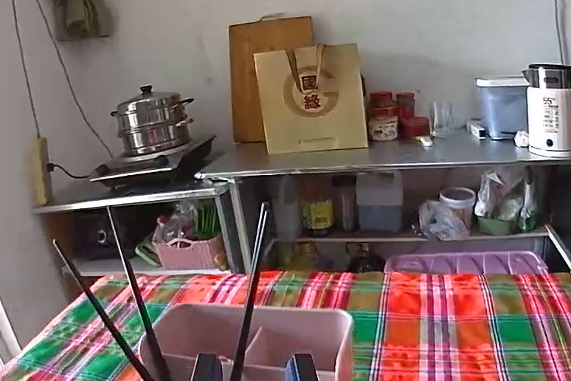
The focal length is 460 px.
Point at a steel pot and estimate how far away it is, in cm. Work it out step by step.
Location: (152, 120)
Edge pixels: (117, 128), (185, 109)
Span in the image = sqrt((185 - 117)**2 + (128 - 109)**2) = 71 px
True span ~ 23.9 cm
Distance from the camera = focal length * true span / span in the image = 460 * 23.9 / 71 = 154.8 cm
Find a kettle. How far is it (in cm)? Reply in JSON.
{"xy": [554, 127], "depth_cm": 94.2}
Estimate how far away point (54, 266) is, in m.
1.60
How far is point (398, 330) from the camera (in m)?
0.51
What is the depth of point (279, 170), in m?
1.22
